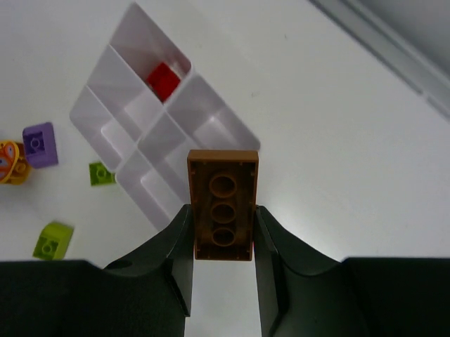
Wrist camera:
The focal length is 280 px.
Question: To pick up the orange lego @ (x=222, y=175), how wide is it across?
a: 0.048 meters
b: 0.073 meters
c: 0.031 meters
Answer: c: 0.031 meters

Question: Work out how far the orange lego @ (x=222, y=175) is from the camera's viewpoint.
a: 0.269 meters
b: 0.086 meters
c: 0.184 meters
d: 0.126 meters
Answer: d: 0.126 meters

